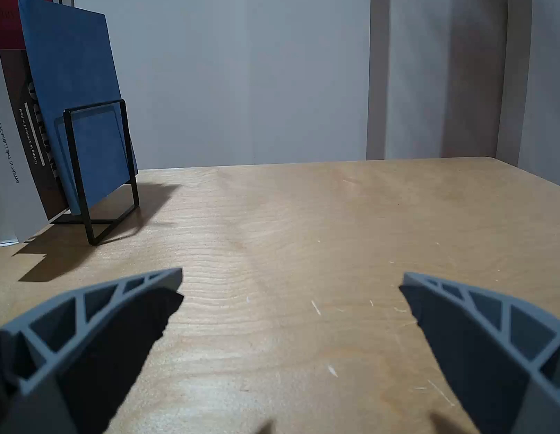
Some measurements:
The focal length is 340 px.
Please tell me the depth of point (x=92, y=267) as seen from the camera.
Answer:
30.7 cm
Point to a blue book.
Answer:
(x=77, y=85)
